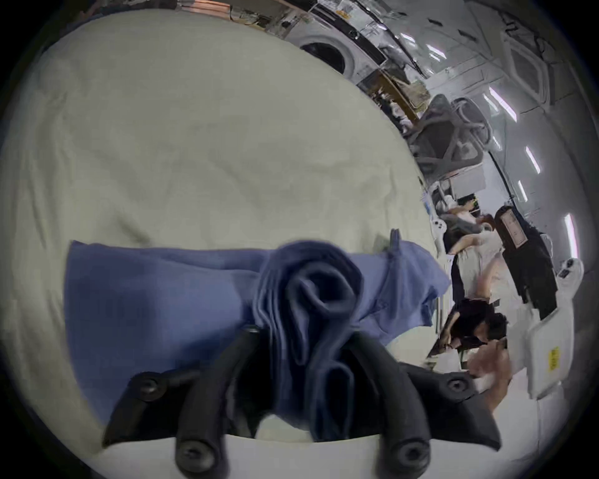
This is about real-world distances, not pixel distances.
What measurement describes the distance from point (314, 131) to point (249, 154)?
122mm

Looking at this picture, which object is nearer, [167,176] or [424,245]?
[167,176]

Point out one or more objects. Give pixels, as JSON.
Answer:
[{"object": "soft blue cotton short-sleeved shirt", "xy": [155, 297]}]

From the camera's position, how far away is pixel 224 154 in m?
0.12

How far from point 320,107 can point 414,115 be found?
137.9cm

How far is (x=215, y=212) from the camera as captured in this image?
0.11 m

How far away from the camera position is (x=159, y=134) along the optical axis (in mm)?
91

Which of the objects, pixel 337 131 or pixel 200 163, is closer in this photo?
pixel 200 163

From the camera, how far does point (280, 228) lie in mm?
139

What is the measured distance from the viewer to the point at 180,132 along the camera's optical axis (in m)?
0.10

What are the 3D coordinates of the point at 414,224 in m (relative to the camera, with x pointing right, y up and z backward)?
(0.281, 0.039, -0.376)

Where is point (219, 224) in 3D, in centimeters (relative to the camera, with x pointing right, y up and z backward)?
(-5.3, 1.0, -11.0)

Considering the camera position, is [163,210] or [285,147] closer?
[163,210]

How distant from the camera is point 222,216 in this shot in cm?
11.2

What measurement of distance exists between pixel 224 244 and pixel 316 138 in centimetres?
18.3

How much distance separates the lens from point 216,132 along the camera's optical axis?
0.12 metres

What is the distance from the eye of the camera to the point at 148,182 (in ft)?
0.27

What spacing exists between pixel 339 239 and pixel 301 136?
12.9 cm
